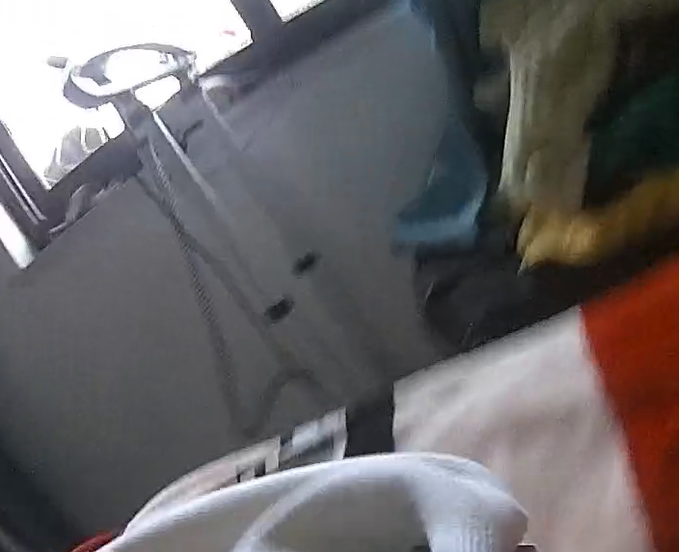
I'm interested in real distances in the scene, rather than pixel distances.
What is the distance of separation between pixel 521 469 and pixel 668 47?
81.3 centimetres

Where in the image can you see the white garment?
(362,518)

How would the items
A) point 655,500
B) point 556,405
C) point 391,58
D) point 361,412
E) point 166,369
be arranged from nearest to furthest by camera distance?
point 655,500
point 556,405
point 361,412
point 391,58
point 166,369

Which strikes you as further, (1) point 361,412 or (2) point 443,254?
(2) point 443,254

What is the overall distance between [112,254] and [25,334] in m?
0.32

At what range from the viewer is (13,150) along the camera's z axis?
5.335 feet

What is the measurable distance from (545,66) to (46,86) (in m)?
1.19

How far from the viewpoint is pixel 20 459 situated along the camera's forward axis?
5.557ft

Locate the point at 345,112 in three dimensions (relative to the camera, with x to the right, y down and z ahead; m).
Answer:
(0.005, -0.318, 1.383)

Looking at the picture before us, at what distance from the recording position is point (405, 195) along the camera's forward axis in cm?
138.6

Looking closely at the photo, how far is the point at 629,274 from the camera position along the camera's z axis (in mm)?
843

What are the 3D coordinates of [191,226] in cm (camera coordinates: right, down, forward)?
(-26.7, -9.3, 128.0)

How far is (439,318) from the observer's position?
40.32 inches

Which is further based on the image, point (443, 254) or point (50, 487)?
point (50, 487)

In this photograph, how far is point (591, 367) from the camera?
327 mm

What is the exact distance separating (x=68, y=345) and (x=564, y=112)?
1.20 metres

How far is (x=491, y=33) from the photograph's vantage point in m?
1.17

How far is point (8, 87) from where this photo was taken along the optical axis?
1.60 metres
